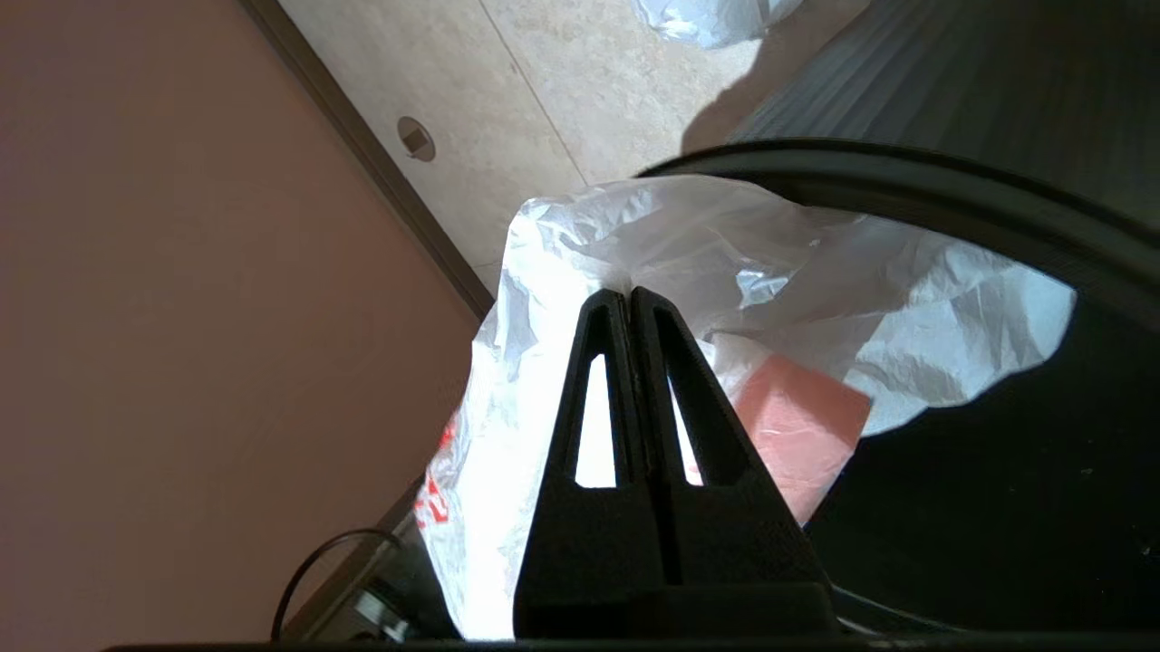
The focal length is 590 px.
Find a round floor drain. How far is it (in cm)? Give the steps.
Pixel: (412, 132)
Endpoints: (405, 117), (426, 160)
Span in pixels = sqrt((426 - 405)**2 + (160 - 117)**2) = 48 px
Actual span ~ 5.4 cm
Depth = focal length * actual span / span in pixels = 590 * 5.4 / 48 = 66.4 cm
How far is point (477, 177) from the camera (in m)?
0.69
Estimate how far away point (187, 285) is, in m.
0.67
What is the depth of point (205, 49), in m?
0.67
